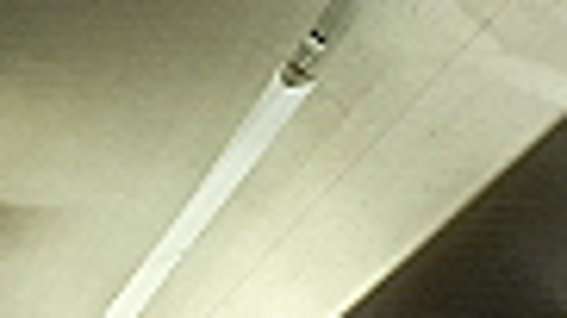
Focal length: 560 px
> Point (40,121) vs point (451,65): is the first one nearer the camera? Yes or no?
Yes
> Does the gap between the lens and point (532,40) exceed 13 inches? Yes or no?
Yes
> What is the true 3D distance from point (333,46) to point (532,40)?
10.3 inches
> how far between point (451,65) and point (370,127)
5.7 inches
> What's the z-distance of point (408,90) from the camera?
30.9 inches
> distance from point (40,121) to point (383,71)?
24.5 inches
